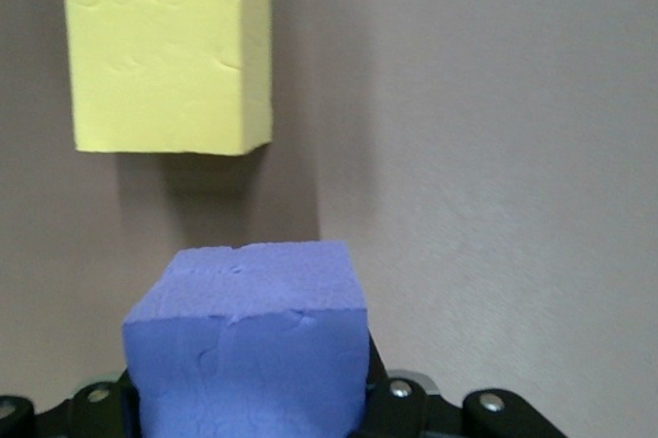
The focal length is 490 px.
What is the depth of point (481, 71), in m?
0.21
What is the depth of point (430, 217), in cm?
21.7
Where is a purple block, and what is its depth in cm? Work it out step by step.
Location: (246, 343)
Edges: (126, 353), (368, 353)
Apparent span = 368 − 126 = 242 px
Real span ≈ 5.7 cm
Distance from the camera = focal length × real span / apparent span = 490 × 5.7 / 242 = 11.5 cm
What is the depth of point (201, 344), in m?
0.12
